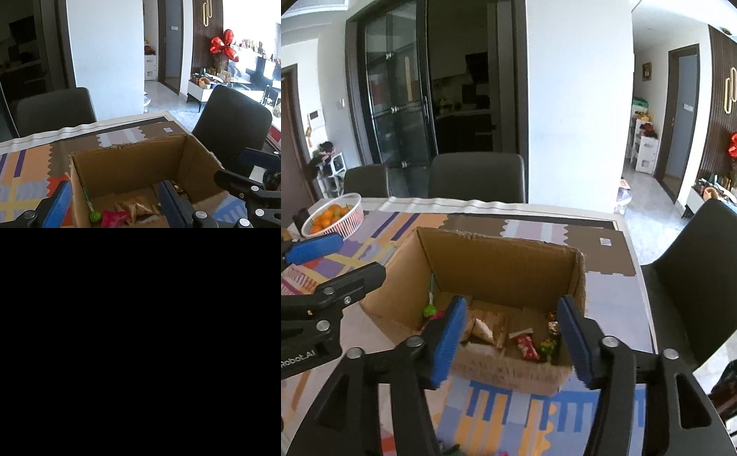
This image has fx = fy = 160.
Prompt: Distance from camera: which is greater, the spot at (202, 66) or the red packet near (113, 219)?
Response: spot at (202, 66)

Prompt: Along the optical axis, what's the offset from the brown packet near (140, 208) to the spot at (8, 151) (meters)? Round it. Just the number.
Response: 0.16

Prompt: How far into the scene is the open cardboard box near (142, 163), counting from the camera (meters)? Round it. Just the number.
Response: 0.30

